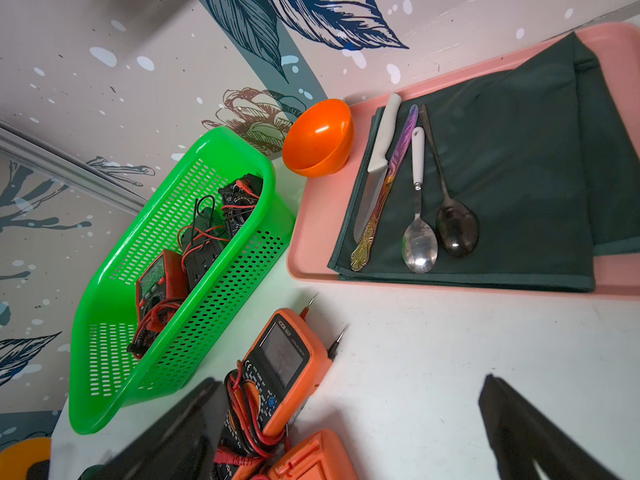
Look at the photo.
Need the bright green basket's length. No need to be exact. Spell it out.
Thirty-seven centimetres.

